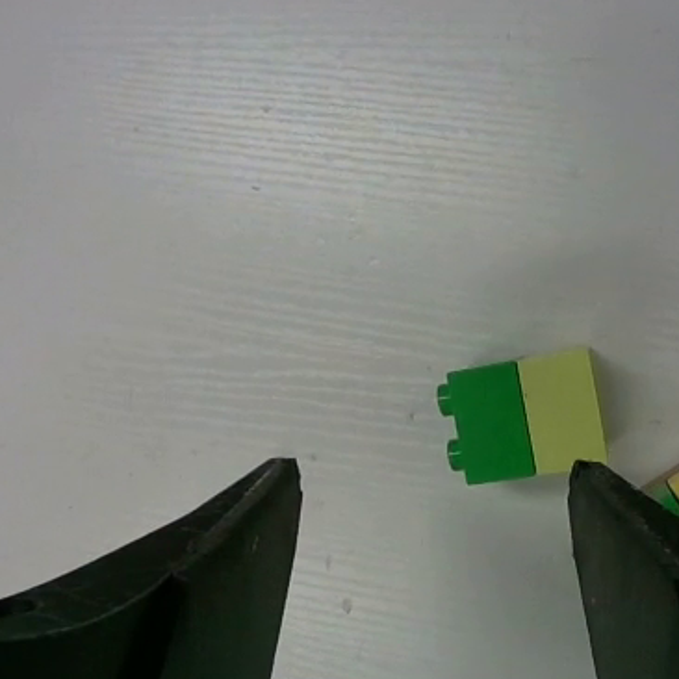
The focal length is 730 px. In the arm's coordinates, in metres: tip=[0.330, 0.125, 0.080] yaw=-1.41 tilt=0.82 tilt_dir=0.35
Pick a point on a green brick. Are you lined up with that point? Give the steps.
Green brick: pixel (481, 396)
Spot straight below the gripper: (472, 441)
Error right in the image ≈ 0.003 m
Error up in the image ≈ 0.013 m
Image right, in the arm's axes = (cos(yaw), sin(yaw)) = (cos(-1.41), sin(-1.41)) = (0.160, -0.987)
Image up, in the arm's axes = (-sin(yaw), cos(yaw)) = (0.987, 0.160)
Move = error right · image right + error up · image up = 0.003 · (0.160, -0.987) + 0.013 · (0.987, 0.160) = (0.013, -0.001) m
Target = tip + move = (0.330, 0.125) + (0.013, -0.001) = (0.343, 0.124) m
Length of the move = √(0.013² + (-0.001)²) = 0.013 m
Lined up (within 0.02 m)? 0.013 < 0.02, so yes
